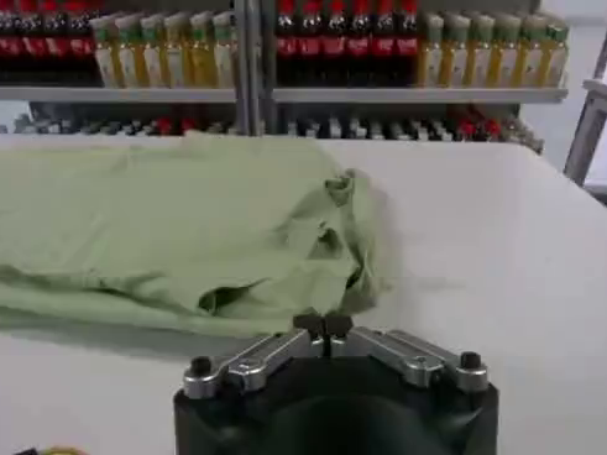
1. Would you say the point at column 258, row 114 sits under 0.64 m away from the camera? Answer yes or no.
No
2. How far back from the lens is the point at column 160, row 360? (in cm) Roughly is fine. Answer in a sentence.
Along the camera's viewing axis, the point at column 160, row 360 is 24 cm out.
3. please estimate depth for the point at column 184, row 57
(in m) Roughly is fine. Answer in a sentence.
From where the picture was taken, the point at column 184, row 57 is about 1.25 m away.
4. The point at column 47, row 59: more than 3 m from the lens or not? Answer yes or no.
No
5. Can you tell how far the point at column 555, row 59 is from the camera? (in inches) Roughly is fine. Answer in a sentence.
The camera sees the point at column 555, row 59 at a depth of 46 in.
